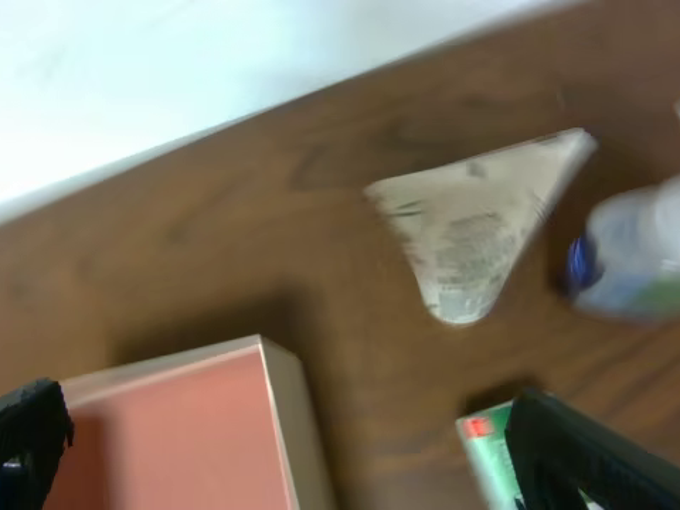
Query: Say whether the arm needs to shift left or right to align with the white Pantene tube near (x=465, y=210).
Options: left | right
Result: right
